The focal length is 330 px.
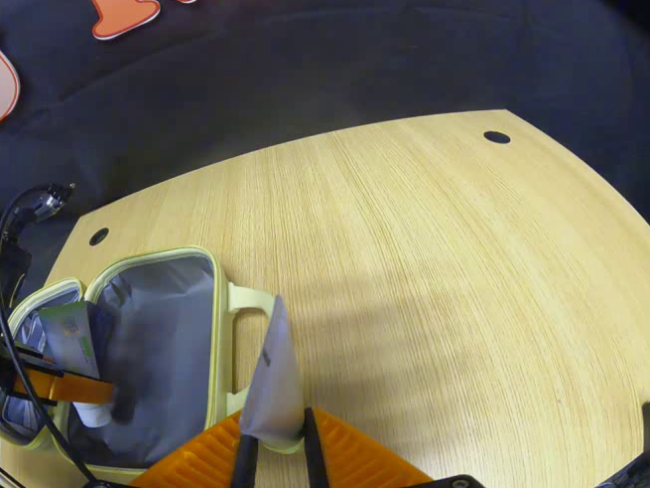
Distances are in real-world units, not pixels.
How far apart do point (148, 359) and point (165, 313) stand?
0.07 meters

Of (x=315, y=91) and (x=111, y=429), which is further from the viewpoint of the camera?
(x=315, y=91)

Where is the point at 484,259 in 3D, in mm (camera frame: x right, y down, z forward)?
(205, 17, 370)

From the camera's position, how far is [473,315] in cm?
32.0

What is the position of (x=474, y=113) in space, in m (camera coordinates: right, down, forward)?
(0.365, -0.354, 0.641)

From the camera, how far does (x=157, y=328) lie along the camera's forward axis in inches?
13.55

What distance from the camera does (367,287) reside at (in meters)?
0.37

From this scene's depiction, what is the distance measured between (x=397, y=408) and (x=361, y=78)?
0.60 m

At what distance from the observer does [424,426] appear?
243 mm

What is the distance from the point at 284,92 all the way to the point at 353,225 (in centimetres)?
32.0

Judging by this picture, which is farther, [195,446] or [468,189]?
[468,189]

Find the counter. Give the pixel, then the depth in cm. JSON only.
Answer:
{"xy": [450, 288], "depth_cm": 35.0}

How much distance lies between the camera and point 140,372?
0.30 metres

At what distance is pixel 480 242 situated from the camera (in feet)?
1.29

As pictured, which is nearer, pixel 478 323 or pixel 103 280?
pixel 478 323

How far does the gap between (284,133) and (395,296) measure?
0.44 m

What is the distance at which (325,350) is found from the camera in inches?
12.57

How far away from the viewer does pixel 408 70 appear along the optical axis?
52.5cm
